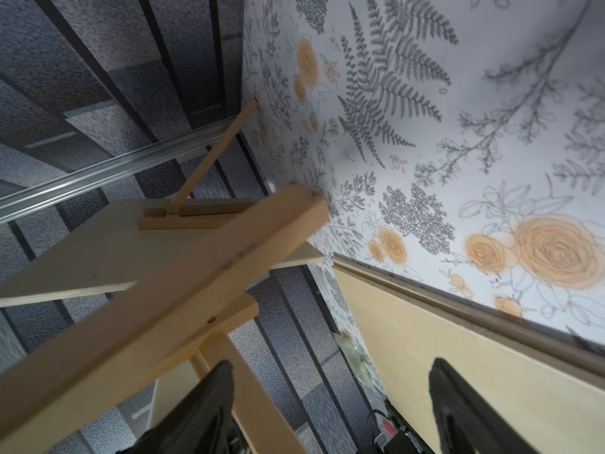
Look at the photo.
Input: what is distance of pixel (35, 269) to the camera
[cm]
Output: 27.0 cm, roughly.
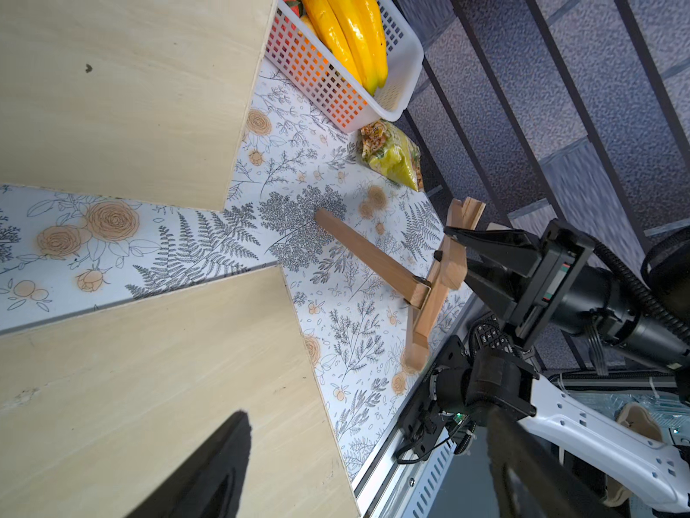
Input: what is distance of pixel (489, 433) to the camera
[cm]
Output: 8.7 cm, roughly.
